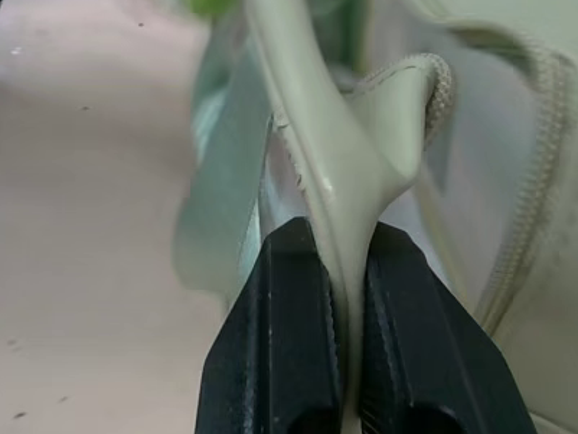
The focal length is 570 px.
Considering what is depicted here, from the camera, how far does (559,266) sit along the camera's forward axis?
0.286ft

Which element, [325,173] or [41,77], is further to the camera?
[41,77]

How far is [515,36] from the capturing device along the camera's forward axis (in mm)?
86

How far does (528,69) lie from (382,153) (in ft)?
0.083

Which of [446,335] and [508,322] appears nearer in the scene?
[446,335]

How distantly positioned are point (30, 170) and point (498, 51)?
10.75 inches

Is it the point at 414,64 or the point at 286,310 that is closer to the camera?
the point at 286,310

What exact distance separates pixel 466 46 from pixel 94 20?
14.40 inches

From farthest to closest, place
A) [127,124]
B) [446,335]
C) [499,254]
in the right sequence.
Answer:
[127,124] → [499,254] → [446,335]

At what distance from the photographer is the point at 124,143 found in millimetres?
314

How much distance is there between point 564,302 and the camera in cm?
9.0

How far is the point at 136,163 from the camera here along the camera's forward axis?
0.303 meters

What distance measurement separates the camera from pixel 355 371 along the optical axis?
0.075 m

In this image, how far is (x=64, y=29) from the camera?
390 mm

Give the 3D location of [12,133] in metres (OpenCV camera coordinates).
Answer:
(-0.160, -0.048, 0.320)

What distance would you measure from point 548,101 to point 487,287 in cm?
3.0

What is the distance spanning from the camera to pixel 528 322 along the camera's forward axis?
3.63 inches

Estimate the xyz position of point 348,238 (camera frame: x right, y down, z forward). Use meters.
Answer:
(0.008, 0.003, 0.074)

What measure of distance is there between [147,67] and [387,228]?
0.313m

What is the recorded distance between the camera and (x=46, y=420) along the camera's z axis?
214 mm

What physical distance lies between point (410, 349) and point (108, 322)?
200 millimetres

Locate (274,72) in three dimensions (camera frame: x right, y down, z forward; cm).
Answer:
(-0.2, -2.3, 8.8)

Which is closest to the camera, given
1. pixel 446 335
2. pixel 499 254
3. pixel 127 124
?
pixel 446 335
